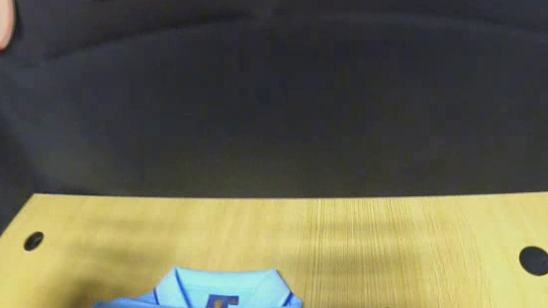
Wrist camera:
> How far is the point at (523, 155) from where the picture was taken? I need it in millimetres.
350 millimetres from the camera.
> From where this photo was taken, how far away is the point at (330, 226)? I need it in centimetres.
Somewhere near 43.4 centimetres.
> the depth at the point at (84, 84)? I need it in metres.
Around 0.374 metres.
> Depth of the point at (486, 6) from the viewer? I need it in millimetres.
That's 224 millimetres.
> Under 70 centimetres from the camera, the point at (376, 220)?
Yes.
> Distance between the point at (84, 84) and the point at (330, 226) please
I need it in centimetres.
Looks like 41.7 centimetres.
